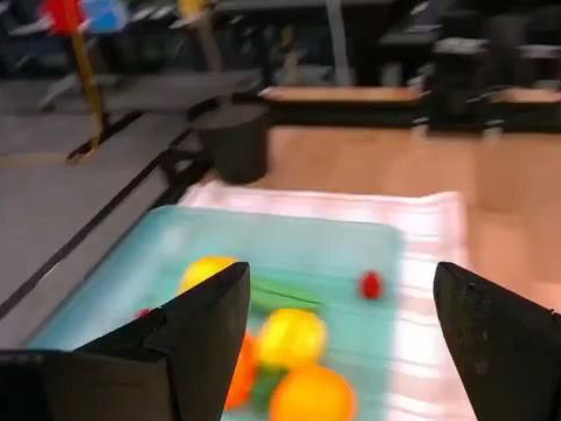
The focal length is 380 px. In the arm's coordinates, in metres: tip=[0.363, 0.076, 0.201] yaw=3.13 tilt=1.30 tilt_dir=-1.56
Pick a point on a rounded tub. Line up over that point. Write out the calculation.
Rounded tub: pixel (319, 239)
Spot straight below the gripper: below the image
Offset right in the image: about -0.020 m
Offset up in the image: about 0.253 m
Image right, in the arm's axes = (cos(yaw), sin(yaw)) = (cos(3.13), sin(3.13)) = (-1.000, 0.012)
Image up, in the arm's axes = (-sin(yaw), cos(yaw)) = (-0.012, -1.000)
Move = offset right * image right + offset up * image up = -0.020 * (-1.000, 0.012) + 0.253 * (-0.012, -1.000) = (0.017, -0.253) m
New position = tip + move = (0.363, 0.076) + (0.017, -0.253) = (0.380, -0.177) m
Distance to move = sqrt(0.017^2 + (-0.253)^2) = 0.254 m
Lined up before moving (within 0.02 m)? 0.254 >= 0.02, so no
